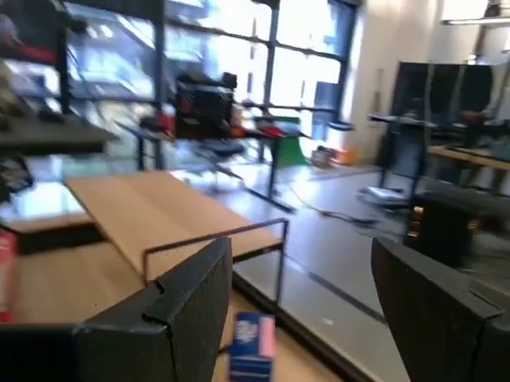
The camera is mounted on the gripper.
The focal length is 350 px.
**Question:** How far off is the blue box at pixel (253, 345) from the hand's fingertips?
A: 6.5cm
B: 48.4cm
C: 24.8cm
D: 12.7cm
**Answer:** C

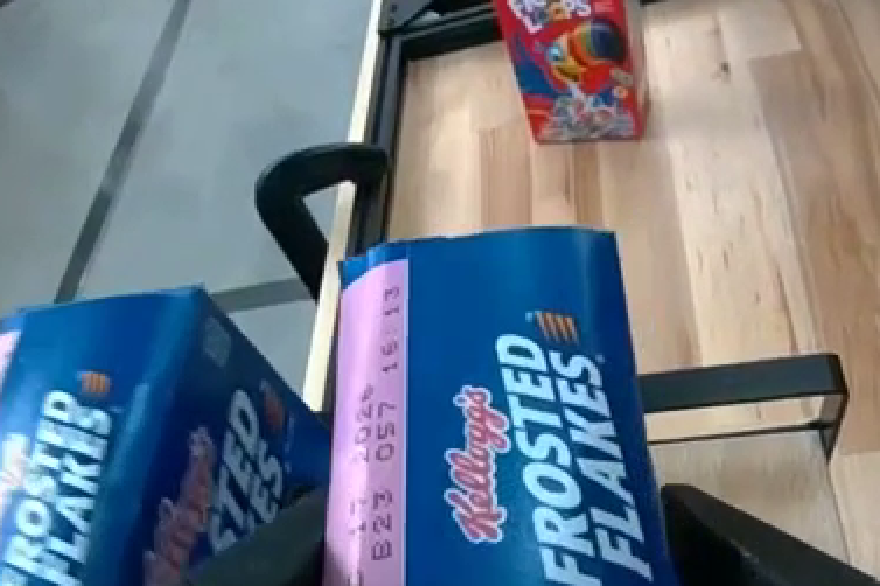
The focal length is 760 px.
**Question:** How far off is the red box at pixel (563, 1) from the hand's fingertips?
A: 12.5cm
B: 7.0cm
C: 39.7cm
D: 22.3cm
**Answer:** C

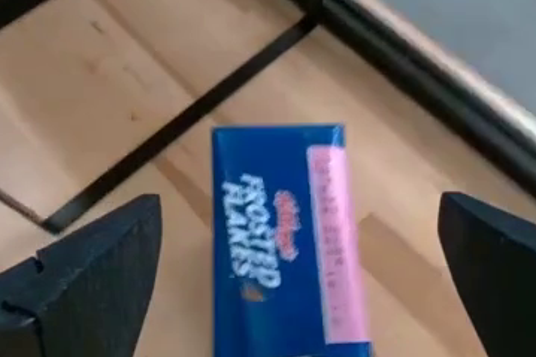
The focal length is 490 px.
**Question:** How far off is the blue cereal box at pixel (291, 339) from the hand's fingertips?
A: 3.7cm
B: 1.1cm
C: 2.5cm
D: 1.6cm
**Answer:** A

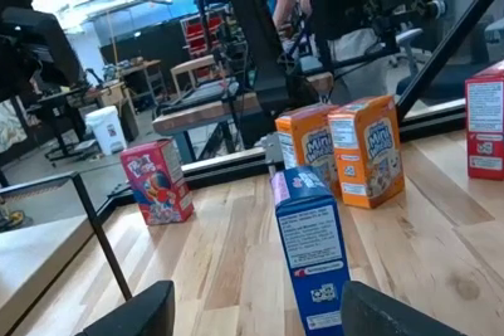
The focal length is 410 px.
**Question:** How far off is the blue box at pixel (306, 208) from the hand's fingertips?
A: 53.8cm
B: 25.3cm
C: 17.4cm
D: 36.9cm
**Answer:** C

